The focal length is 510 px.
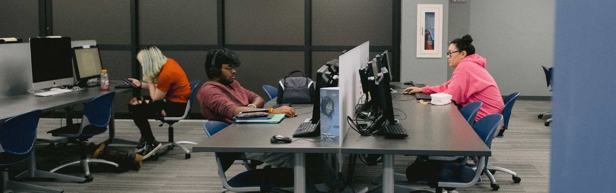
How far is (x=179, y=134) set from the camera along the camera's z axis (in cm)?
596

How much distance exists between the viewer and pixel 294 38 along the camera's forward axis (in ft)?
22.0

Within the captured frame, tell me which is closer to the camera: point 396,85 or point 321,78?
point 321,78

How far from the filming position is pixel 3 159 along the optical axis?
3240 mm

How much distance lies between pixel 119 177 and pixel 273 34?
312 centimetres

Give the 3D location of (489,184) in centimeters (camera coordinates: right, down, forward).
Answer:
(142, 69, 396)

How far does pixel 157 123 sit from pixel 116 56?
1.07 metres

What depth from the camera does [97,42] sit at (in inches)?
271

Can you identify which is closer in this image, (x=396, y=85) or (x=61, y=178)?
(x=61, y=178)

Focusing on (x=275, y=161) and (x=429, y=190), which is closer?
(x=275, y=161)

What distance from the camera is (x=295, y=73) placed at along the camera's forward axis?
673cm

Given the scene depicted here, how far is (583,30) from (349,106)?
239cm

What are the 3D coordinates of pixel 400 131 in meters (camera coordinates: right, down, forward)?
(0.50, 0.19, 2.71)

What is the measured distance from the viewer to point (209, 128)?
302 cm

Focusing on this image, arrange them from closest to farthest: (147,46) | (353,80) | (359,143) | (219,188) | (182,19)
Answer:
(359,143)
(353,80)
(219,188)
(147,46)
(182,19)

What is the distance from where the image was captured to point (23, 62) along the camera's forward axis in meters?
4.54

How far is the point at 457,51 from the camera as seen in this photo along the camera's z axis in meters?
4.46

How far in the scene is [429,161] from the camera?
9.77ft

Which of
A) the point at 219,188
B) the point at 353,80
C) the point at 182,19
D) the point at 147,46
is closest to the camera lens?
the point at 353,80

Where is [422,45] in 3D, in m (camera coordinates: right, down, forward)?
(1.45, -0.65, 6.45)

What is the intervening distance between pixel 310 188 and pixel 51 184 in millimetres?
2176

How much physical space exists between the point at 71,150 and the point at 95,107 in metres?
1.37

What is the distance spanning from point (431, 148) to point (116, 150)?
3.06 metres
